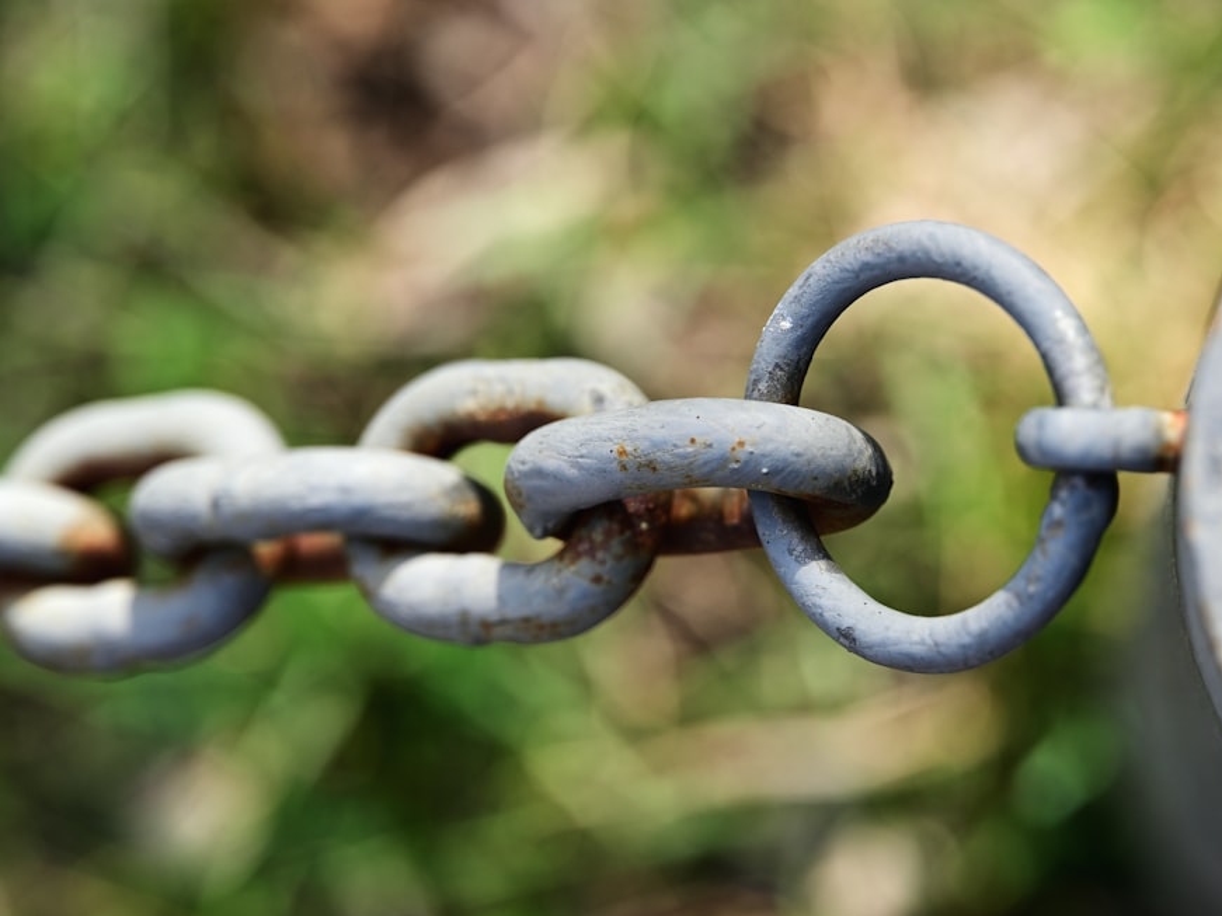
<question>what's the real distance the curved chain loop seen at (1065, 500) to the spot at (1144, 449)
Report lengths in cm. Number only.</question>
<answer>1.2</answer>
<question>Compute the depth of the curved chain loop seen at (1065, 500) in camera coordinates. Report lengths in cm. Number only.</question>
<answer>22.9</answer>
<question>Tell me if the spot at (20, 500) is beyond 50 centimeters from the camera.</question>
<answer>No.</answer>
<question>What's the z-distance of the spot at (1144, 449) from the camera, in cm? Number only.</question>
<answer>22.2</answer>
